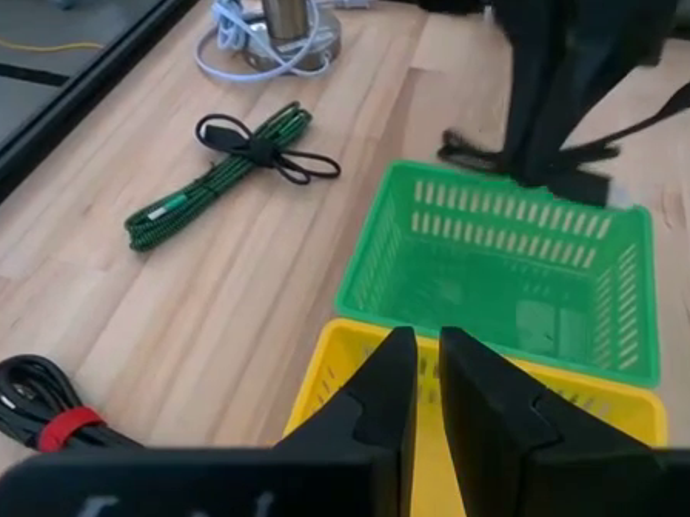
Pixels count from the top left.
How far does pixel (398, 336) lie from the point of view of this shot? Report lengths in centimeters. I'd say 9.9 cm.
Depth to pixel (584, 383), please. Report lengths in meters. Looks like 0.210 m.
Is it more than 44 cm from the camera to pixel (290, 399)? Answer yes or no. no
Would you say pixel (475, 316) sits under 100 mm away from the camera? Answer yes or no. no
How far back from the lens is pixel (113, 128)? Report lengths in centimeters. Close to 42.3 cm.
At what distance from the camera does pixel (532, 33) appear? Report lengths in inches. Close to 7.9 in.
